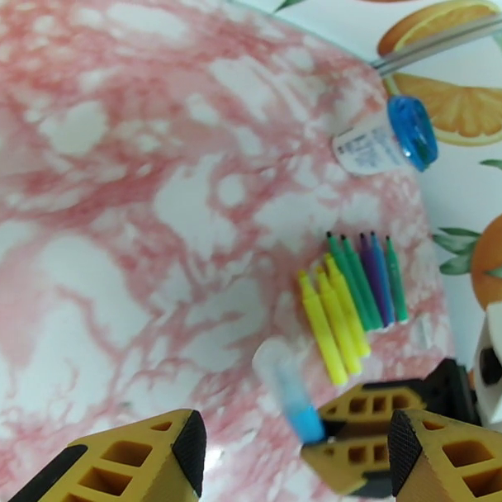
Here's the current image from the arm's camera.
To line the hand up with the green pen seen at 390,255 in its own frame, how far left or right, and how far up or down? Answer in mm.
right by 126 millimeters, then down by 129 millimeters
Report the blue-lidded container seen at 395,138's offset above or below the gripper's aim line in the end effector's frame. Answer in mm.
up by 35 millimeters
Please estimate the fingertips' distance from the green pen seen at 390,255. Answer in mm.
~399 millimeters
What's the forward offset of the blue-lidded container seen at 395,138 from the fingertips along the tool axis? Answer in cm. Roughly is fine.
~31 centimeters
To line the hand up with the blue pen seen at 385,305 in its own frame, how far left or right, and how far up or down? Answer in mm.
right by 107 millimeters, then down by 162 millimeters
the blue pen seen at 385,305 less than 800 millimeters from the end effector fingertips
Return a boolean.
true
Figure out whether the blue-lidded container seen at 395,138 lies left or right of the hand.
right
